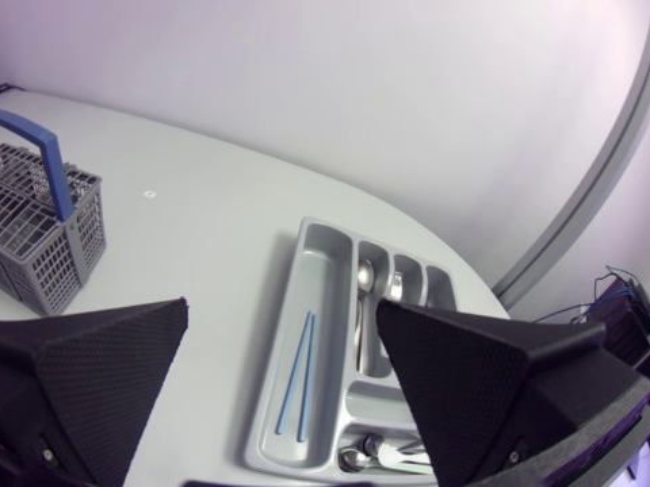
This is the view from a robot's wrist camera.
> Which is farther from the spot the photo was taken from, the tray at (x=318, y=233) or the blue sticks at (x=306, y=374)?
The tray
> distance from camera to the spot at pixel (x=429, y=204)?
Roughly 775 mm
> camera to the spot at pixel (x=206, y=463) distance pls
Roughly 231 mm
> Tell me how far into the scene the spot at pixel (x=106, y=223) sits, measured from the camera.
Roughly 374 mm
